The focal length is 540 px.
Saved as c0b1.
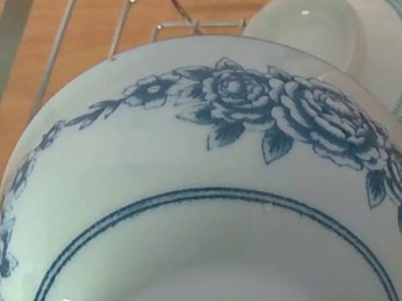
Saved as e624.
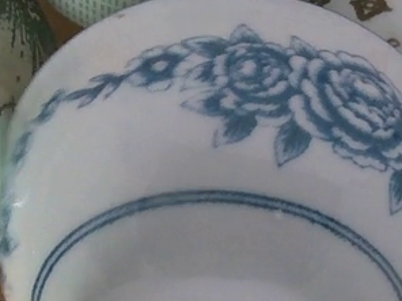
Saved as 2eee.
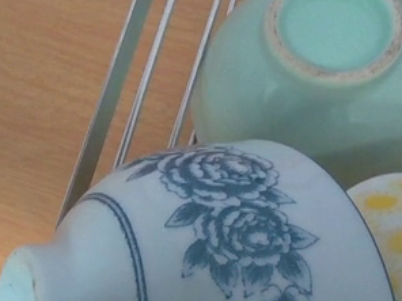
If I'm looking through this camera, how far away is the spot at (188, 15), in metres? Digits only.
0.318
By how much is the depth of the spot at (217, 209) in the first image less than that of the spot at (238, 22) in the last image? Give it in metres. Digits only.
0.138
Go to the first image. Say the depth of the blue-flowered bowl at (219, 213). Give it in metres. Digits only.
0.087
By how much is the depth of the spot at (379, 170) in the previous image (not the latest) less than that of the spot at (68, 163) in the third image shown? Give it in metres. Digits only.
0.199
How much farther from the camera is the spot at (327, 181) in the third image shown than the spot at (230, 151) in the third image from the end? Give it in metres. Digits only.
0.021
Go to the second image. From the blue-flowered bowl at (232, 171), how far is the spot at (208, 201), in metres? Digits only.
0.006
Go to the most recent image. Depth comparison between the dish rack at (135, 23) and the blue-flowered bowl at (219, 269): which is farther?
dish rack
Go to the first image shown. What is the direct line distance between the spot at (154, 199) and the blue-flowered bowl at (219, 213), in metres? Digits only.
0.011
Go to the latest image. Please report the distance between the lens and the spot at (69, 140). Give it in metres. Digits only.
0.297
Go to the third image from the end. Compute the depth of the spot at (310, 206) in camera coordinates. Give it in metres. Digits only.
0.089
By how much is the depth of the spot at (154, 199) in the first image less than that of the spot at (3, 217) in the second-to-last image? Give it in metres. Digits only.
0.020
